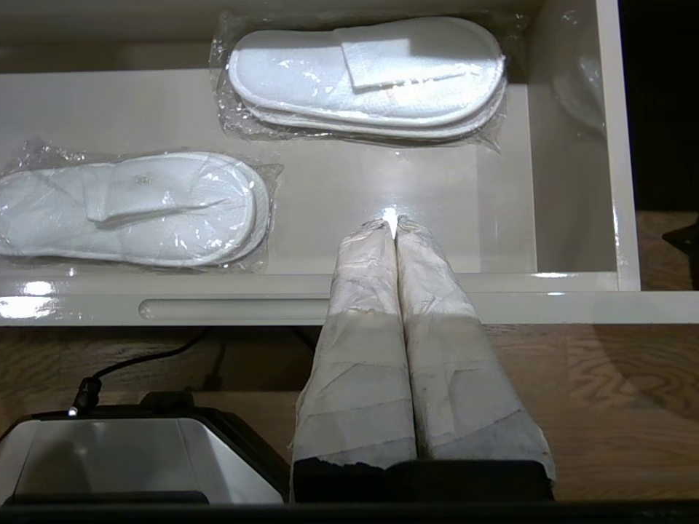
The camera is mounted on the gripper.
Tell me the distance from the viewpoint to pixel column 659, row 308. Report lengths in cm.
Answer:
About 25.4 cm from the camera.
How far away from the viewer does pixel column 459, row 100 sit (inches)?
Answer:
Estimated at 17.9 in.
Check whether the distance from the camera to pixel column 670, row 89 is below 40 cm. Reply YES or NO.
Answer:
NO
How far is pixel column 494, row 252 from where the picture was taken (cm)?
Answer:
Close to 47.0 cm.
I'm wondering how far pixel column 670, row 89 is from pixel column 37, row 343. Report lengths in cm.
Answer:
Roughly 127.3 cm.
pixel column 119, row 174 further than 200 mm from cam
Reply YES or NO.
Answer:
YES
